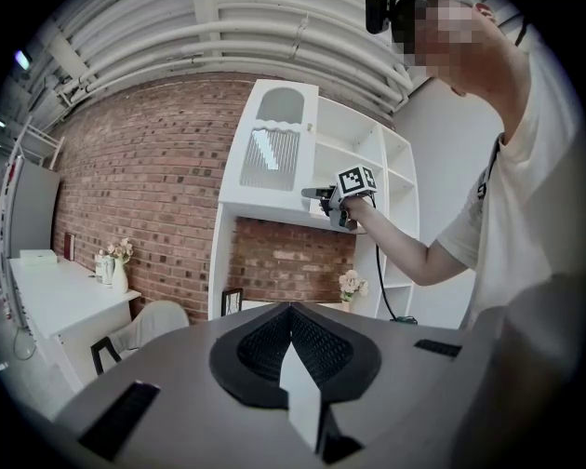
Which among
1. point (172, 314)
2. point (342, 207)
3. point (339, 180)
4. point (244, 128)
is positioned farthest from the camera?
point (172, 314)

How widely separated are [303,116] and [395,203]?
0.740 meters

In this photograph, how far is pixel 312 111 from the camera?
1.614ft

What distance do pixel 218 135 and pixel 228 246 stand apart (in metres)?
0.698

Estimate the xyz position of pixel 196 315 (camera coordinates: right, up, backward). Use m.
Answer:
(-0.553, -0.472, -0.648)

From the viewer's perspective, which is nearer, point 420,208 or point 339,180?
point 339,180

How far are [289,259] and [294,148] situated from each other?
0.554 meters

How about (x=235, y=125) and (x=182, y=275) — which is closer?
(x=182, y=275)

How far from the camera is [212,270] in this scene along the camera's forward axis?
0.407 m

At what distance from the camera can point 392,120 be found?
42.37 inches

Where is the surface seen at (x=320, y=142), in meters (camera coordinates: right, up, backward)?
(0.114, 0.380, -0.515)

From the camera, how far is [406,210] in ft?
2.306

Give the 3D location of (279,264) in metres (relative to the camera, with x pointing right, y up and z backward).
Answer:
(-0.075, -0.169, -0.768)

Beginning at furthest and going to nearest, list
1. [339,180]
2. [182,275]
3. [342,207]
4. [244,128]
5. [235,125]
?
1. [235,125]
2. [182,275]
3. [244,128]
4. [342,207]
5. [339,180]

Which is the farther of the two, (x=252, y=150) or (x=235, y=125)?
(x=235, y=125)

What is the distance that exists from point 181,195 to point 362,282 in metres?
1.050

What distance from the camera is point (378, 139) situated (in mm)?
610

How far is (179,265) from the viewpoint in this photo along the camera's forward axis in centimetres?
63.9

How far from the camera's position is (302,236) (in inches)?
31.49

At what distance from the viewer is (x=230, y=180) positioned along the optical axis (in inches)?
16.14

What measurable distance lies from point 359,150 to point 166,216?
122.2 centimetres

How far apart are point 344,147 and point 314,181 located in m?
0.360

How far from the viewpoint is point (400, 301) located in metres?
0.654
